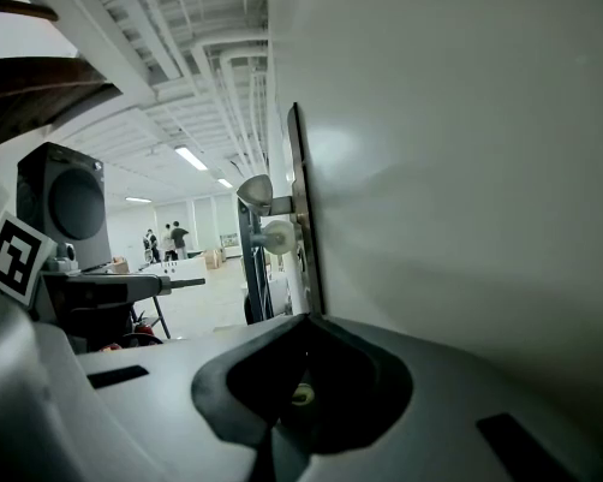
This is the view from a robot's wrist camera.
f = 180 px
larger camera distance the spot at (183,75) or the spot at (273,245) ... spot at (183,75)
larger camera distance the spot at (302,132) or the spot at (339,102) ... spot at (302,132)
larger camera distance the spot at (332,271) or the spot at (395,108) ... spot at (332,271)
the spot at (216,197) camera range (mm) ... 5814
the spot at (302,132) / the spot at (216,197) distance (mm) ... 6470
